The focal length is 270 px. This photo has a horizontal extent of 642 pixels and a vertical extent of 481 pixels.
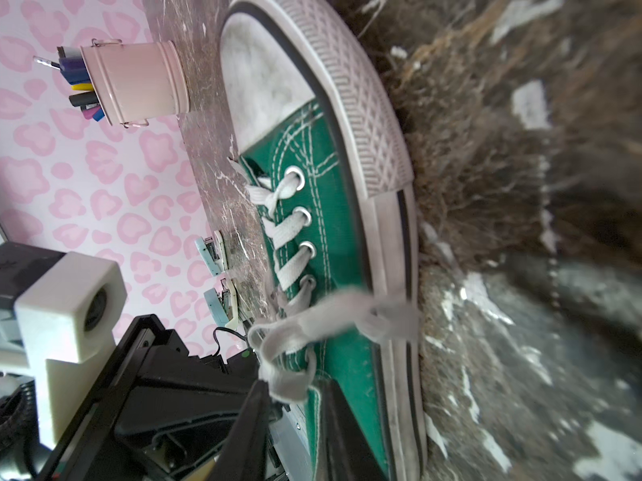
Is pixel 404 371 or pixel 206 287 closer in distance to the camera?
pixel 404 371

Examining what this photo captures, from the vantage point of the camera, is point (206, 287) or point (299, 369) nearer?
point (299, 369)

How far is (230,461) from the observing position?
0.059 m

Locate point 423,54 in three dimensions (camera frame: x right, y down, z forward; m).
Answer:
(0.032, -0.055, 0.089)

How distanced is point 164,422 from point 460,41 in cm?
18.3

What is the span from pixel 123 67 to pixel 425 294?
0.441 meters

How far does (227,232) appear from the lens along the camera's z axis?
0.461m

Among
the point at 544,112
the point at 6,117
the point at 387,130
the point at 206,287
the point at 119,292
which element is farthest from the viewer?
the point at 206,287

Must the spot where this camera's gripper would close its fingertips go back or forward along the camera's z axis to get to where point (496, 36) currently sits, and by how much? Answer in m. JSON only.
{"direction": "back", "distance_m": 0.020}

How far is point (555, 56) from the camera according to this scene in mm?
66

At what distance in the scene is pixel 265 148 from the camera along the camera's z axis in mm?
115

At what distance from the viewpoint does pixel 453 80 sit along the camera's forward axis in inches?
3.35

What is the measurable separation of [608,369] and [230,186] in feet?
1.141

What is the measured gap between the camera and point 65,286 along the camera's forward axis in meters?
0.095

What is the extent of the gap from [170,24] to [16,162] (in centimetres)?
44.6

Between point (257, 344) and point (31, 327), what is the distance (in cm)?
8.8

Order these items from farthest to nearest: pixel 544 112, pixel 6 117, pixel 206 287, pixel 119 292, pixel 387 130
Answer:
pixel 206 287 → pixel 6 117 → pixel 119 292 → pixel 387 130 → pixel 544 112

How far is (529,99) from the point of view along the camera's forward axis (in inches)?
2.84

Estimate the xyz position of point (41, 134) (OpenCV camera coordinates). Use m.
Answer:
(-0.571, -0.204, 0.495)

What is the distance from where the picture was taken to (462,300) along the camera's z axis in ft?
0.352

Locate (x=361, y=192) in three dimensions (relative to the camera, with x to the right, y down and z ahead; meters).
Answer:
(0.014, -0.016, 0.099)

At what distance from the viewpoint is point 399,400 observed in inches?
5.24

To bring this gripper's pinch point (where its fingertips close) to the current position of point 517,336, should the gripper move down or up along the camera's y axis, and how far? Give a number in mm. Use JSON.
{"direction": "up", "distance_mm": 22}

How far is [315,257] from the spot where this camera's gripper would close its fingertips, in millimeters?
57

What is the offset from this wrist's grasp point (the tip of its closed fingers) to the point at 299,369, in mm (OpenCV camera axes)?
(-1, 12, 46)

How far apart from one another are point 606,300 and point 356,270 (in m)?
0.068

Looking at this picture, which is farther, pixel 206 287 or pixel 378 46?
pixel 206 287
